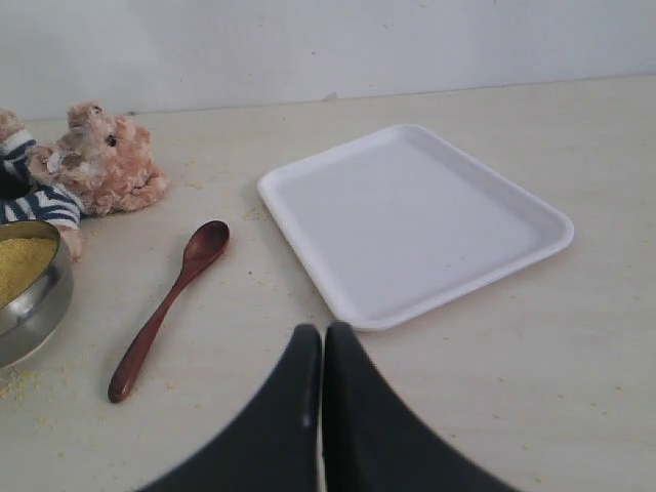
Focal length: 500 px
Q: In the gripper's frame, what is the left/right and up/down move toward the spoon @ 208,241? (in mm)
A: Left by 102 millimetres and down by 102 millimetres.
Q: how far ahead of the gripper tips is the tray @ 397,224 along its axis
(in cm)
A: ~31.2 centimetres.
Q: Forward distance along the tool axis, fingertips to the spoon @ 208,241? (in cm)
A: ~32.1 centimetres.
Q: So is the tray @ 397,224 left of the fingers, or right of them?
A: Right.
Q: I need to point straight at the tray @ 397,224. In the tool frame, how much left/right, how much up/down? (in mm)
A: Right by 67 millimetres and down by 83 millimetres.
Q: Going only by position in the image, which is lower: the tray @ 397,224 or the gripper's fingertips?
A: The gripper's fingertips.
